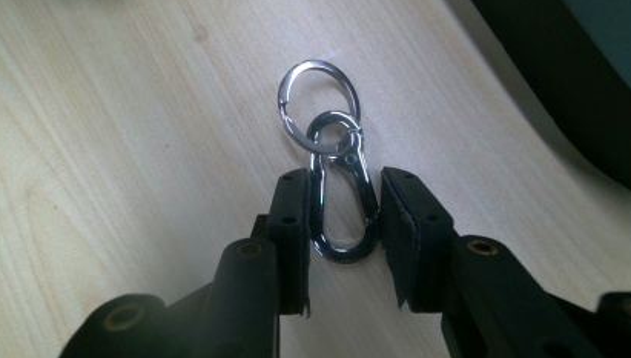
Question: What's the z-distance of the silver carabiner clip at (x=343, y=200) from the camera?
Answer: 0.101 meters

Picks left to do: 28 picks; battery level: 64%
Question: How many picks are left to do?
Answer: 28 picks

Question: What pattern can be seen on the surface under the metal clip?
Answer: Wood grain

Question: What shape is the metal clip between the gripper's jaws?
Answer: It is a long loop with rounded ends, wider at the bottom than at the top.

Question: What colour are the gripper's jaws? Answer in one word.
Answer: Black

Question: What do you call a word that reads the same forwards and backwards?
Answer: A palindrome

